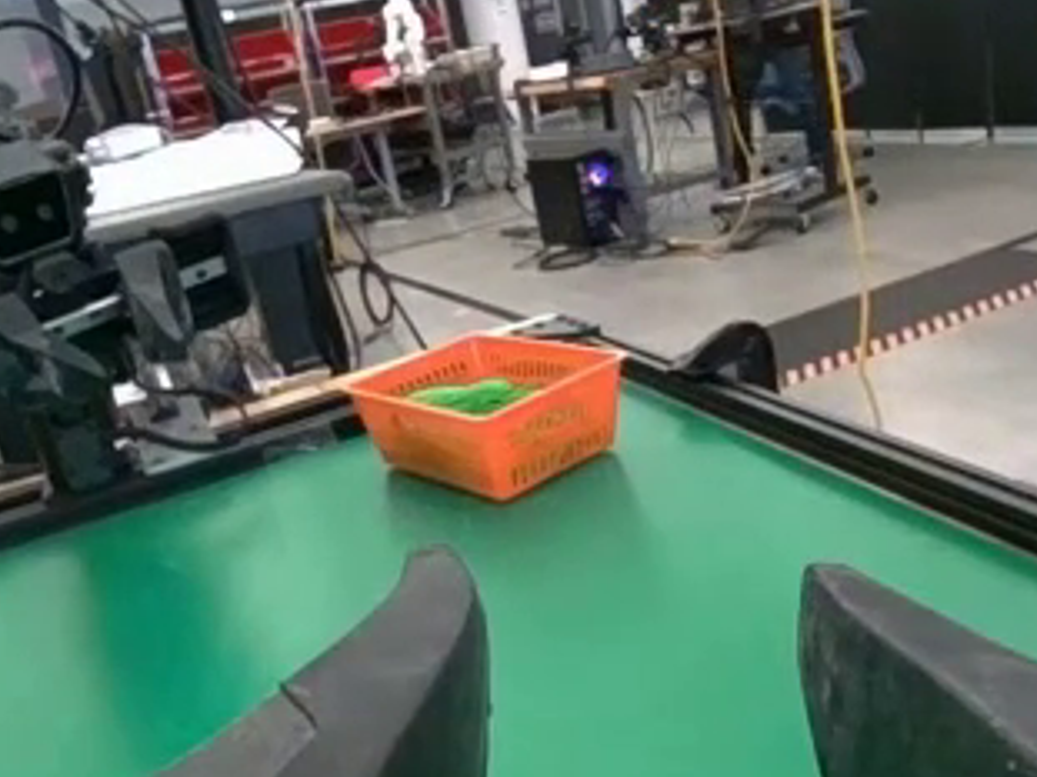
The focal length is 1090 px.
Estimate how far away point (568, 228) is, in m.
5.304
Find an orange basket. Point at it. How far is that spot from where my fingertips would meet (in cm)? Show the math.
Where the fingertips would meet: at (653, 599), depth ≈ 10.9 cm
Orange basket: at (501, 455), depth ≈ 60.0 cm
Ahead = object depth - fingertip depth = 60.0 - 10.9 = 49.1 cm
Right of the fingertips ≈ -3.6 cm
Down from the fingertips ≈ 0.3 cm
Total distance = √(ahead² + right² + down²) = √(49.1² + (-3.6)² + 0.3²) = 49.2 cm
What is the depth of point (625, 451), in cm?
64.1
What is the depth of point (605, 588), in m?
0.493
